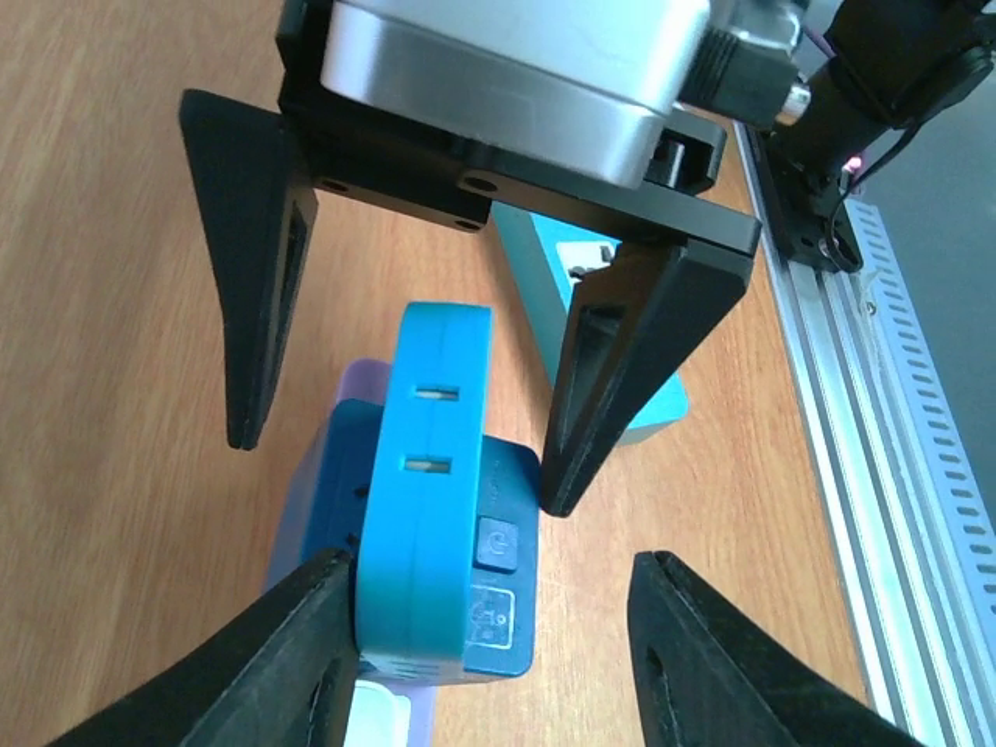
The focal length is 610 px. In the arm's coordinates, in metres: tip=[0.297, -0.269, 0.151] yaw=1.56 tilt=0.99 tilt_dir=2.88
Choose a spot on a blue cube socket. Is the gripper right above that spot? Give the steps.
Blue cube socket: pixel (551, 252)
Where the gripper would land: (351, 643)
Gap right in the picture ≈ 0.067 m
Gap up in the picture ≈ 0.168 m
Picture right, in the arm's axes = (cos(yaw), sin(yaw)) = (cos(1.56), sin(1.56)) = (0.011, 1.000)
Picture up, in the arm's axes = (-sin(yaw), cos(yaw)) = (-1.000, 0.011)
Move = gap right × picture right + gap up × picture up = 0.067 × (0.011, 1.000) + 0.168 × (-1.000, 0.011) = (-0.167, 0.069) m
Goal = tip + move = (0.297, -0.269) + (-0.167, 0.069) = (0.130, -0.200) m
Distance to move = √((-0.167)² + 0.069²) = 0.181 m
Lined up (within 0.02 m)? 0.181 ≥ 0.02, so no
